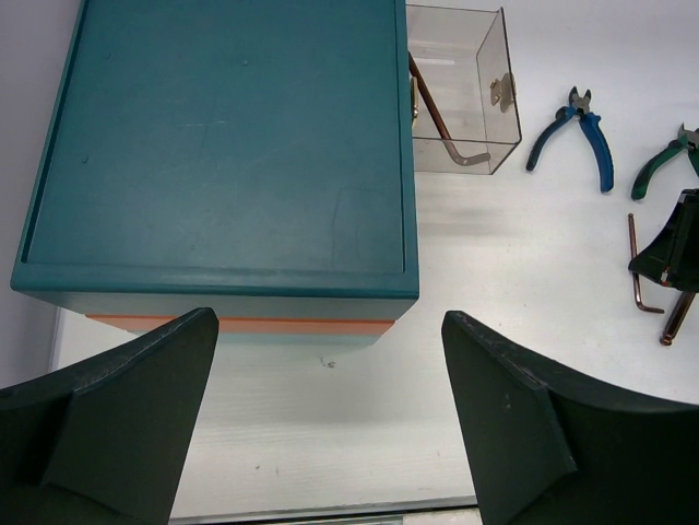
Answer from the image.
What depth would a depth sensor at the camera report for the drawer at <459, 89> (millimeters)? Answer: 568 mm
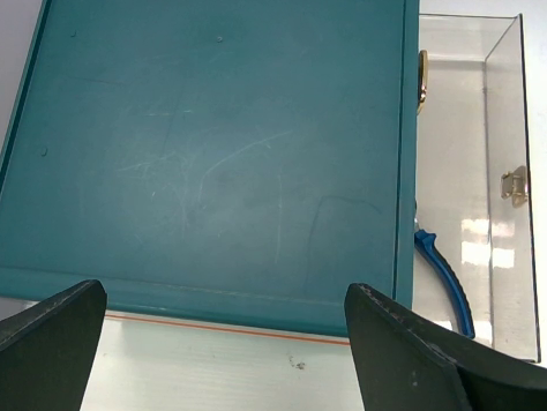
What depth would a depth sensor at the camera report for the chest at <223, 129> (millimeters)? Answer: 244 mm
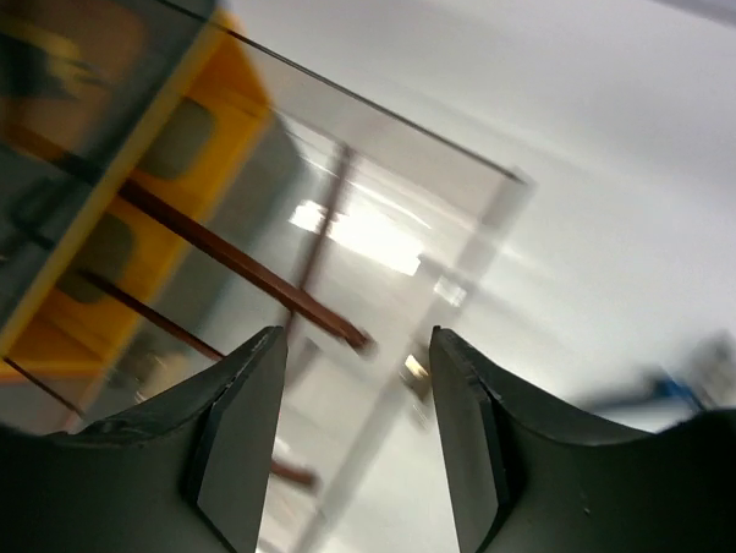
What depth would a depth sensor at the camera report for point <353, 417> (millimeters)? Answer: 301 mm
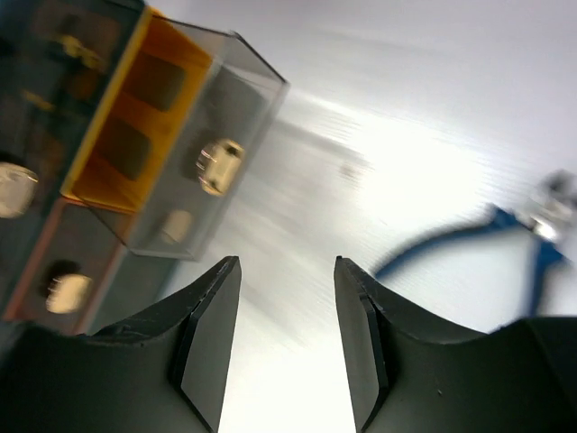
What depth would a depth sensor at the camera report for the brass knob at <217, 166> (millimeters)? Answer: 245 mm
